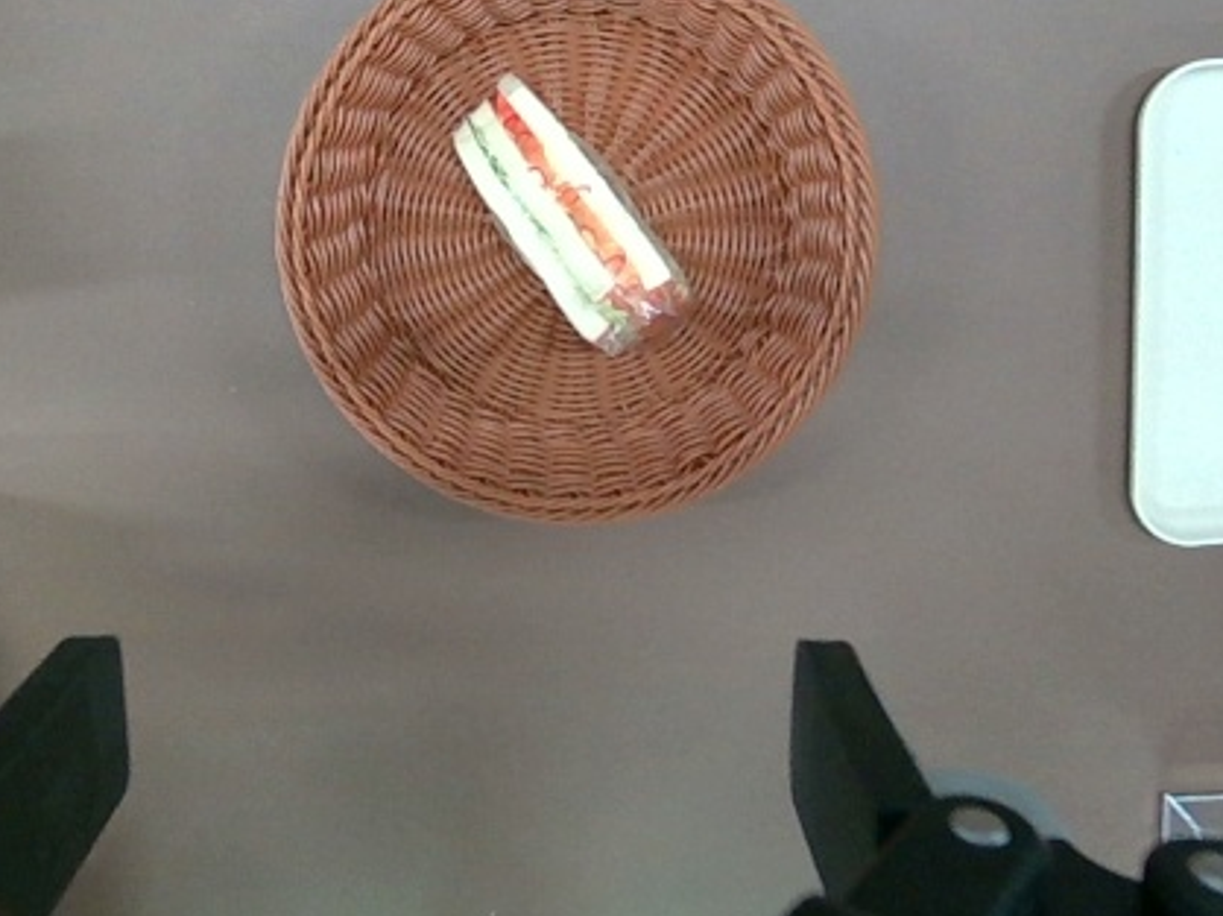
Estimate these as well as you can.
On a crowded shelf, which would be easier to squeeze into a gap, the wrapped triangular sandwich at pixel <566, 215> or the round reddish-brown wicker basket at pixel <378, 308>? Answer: the wrapped triangular sandwich
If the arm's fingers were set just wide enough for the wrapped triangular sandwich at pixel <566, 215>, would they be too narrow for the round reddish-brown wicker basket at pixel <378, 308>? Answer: yes
